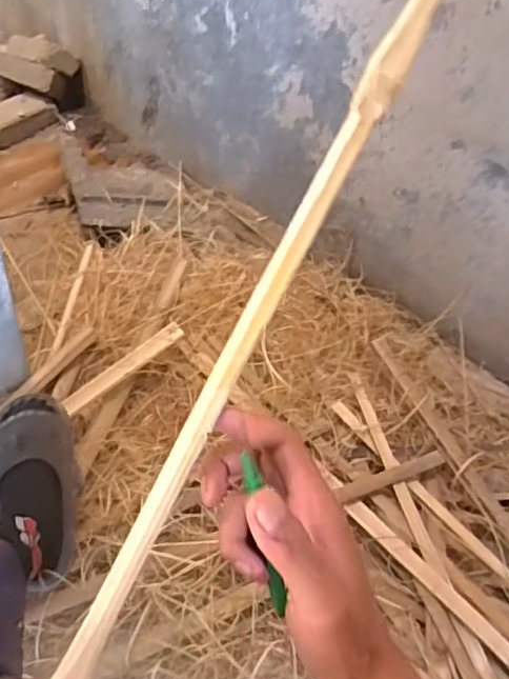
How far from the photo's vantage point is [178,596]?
0.864 meters

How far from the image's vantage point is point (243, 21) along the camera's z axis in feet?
4.199

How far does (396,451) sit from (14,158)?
1.094m

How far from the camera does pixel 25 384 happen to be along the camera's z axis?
3.553 ft

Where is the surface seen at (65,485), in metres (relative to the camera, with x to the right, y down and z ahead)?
(-0.283, 0.220, 0.915)

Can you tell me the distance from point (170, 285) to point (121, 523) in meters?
0.522

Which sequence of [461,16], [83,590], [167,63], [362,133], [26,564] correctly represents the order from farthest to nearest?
1. [167,63]
2. [461,16]
3. [83,590]
4. [26,564]
5. [362,133]

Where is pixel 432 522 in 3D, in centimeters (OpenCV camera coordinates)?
(28.0, 29.4, 102.2)

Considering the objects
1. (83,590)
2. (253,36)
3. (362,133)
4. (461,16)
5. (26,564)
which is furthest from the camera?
(253,36)

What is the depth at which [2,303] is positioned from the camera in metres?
0.945

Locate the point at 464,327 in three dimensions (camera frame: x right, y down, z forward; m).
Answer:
(0.396, -0.018, 1.256)

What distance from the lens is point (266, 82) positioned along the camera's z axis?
1329 millimetres

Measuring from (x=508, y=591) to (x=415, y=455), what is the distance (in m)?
0.242

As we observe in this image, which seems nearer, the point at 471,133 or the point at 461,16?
the point at 461,16

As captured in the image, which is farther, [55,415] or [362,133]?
[55,415]

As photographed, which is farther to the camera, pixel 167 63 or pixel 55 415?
pixel 167 63

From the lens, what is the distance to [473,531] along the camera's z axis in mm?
1049

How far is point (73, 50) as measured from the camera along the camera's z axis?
1663 mm

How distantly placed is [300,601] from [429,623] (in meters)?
0.729

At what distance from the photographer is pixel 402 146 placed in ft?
3.730

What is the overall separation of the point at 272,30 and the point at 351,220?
0.388 m

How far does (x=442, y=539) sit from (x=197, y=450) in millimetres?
796

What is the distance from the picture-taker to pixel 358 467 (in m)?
1.058
